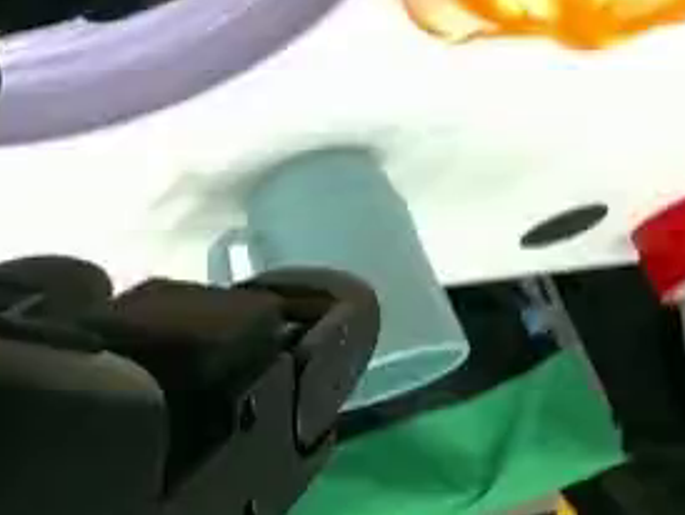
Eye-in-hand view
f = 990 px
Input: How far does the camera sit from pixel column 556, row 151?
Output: It's about 50.9 cm away.
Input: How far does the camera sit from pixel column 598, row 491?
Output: It's about 136.2 cm away.
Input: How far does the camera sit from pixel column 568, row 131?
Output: It's about 49.0 cm away.
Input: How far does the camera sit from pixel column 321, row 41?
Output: It's about 33.5 cm away.
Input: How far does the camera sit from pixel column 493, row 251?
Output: It's about 63.8 cm away.
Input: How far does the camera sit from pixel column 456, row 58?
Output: It's about 38.1 cm away.
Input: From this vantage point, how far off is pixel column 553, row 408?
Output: Roughly 108.6 cm from the viewpoint.
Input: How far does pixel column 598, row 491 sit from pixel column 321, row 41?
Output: That's roughly 114.2 cm.
